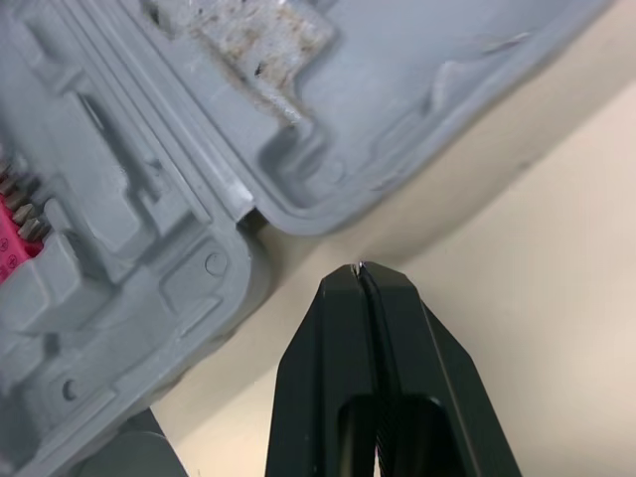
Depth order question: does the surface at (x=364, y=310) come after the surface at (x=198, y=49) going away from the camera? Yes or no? no
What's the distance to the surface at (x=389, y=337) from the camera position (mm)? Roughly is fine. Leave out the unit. 65
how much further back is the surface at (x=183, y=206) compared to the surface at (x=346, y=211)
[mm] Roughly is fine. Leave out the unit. 27
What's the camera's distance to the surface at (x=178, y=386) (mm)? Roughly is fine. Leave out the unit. 124
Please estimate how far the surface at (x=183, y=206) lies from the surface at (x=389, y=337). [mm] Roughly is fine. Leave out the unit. 82
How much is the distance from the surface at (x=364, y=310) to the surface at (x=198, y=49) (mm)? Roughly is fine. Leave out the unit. 101
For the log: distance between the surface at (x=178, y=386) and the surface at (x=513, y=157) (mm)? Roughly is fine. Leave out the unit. 121
